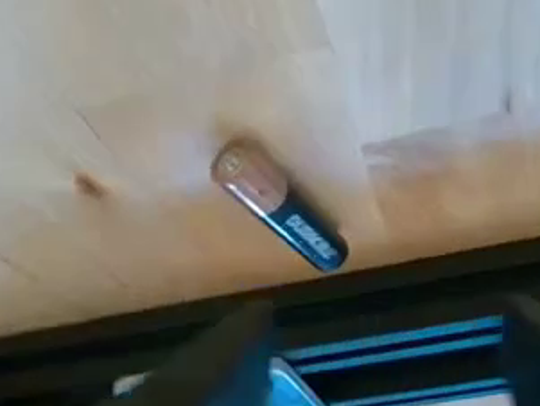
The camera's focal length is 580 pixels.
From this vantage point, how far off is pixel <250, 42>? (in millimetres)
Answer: About 96 mm.
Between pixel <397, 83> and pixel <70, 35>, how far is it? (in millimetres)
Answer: About 54 mm.
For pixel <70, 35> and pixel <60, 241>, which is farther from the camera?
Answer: Pixel <60, 241>.
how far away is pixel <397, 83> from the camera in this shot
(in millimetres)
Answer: About 102 mm.
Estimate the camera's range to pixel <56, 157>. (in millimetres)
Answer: About 119 mm.
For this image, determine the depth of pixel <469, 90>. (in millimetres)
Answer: About 103 mm.
